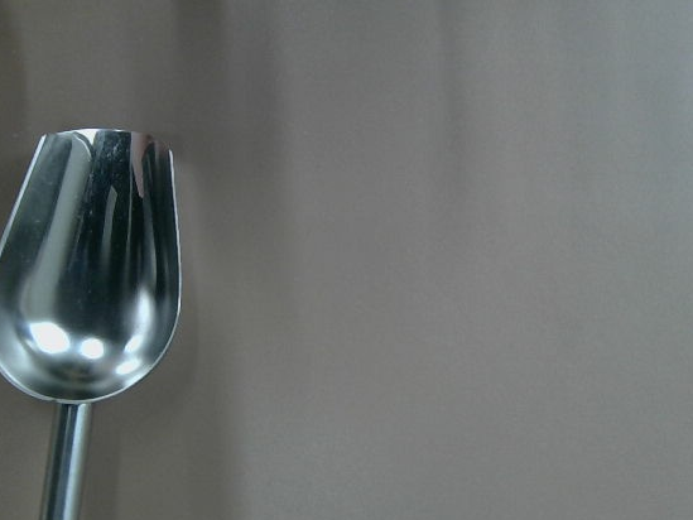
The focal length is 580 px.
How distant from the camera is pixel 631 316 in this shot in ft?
1.117

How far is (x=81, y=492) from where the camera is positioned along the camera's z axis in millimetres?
294

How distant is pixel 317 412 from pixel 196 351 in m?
0.077

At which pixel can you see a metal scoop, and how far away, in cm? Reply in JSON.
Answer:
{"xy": [82, 273], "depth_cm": 29.3}

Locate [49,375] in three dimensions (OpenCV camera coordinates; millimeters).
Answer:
(-148, 57, 287)

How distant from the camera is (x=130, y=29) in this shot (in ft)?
1.074

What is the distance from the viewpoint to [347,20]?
333 mm

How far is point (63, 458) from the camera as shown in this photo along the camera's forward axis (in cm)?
29.0

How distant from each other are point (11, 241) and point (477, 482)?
0.285 meters

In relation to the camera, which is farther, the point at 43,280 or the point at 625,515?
the point at 625,515

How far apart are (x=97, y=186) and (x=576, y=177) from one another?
263 mm

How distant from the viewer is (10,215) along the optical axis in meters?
0.325

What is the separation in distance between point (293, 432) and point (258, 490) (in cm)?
3.9

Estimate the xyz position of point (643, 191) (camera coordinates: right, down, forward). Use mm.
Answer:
(171, -40, 340)

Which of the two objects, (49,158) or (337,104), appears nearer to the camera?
(49,158)

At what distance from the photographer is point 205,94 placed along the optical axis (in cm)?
32.9

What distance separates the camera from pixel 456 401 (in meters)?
0.336
